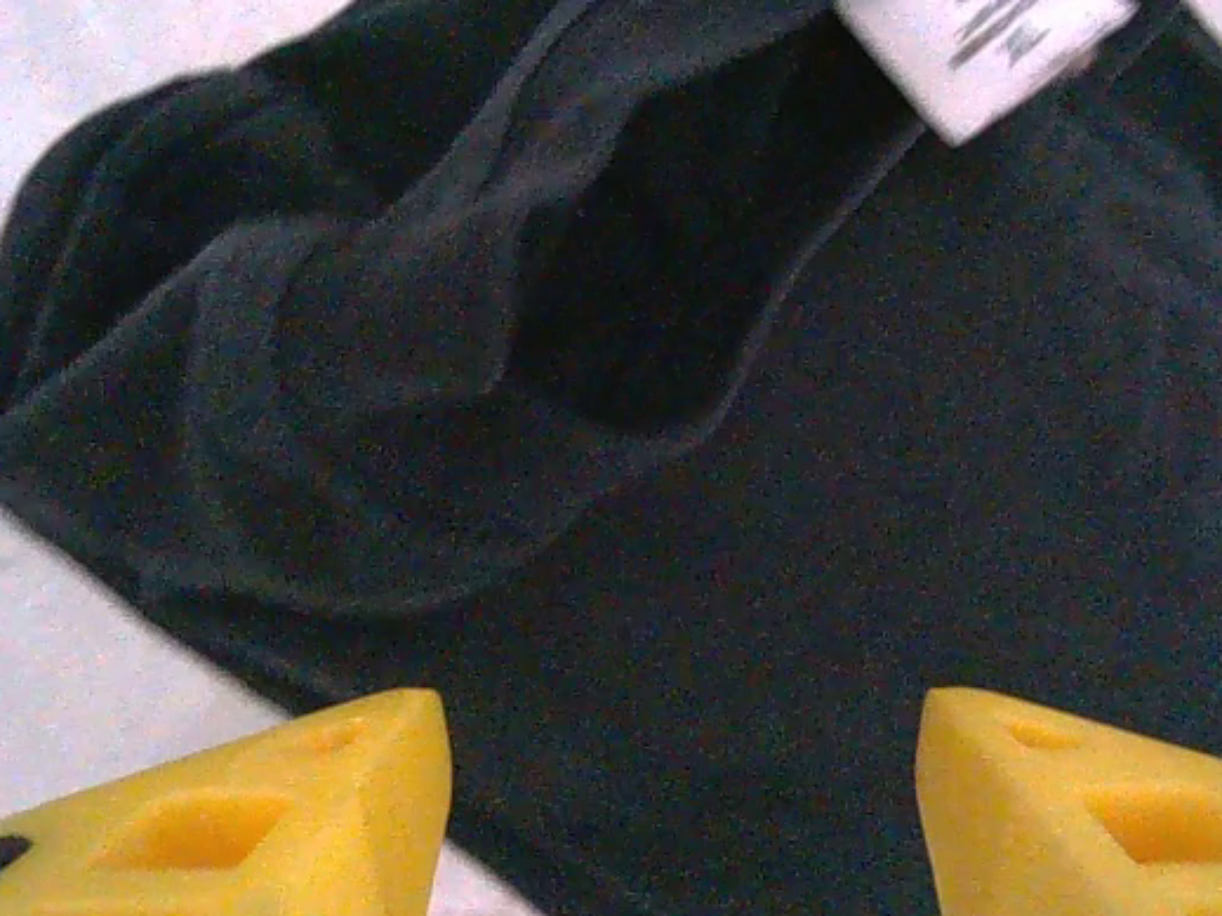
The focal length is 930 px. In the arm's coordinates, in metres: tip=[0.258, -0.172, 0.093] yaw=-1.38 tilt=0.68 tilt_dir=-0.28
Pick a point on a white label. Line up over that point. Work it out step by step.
White label: at (985, 10)
Going straight down, the gripper lands at: (544, 653)
Offset right in the image: about 0.047 m
Offset up in the image: about 0.092 m
Image right, in the arm's axes = (cos(yaw), sin(yaw)) = (cos(-1.38), sin(-1.38)) = (0.190, -0.982)
Image up, in the arm's axes = (-sin(yaw), cos(yaw)) = (0.982, 0.190)
Move = offset right * image right + offset up * image up = 0.047 * (0.190, -0.982) + 0.092 * (0.982, 0.190) = (0.099, -0.029) m
Target = tip + move = (0.258, -0.172) + (0.099, -0.029) = (0.357, -0.201) m
Distance to move = sqrt(0.099^2 + (-0.029)^2) = 0.103 m
Lined up to begin with (within 0.02 m)? 0.103 >= 0.02, so no
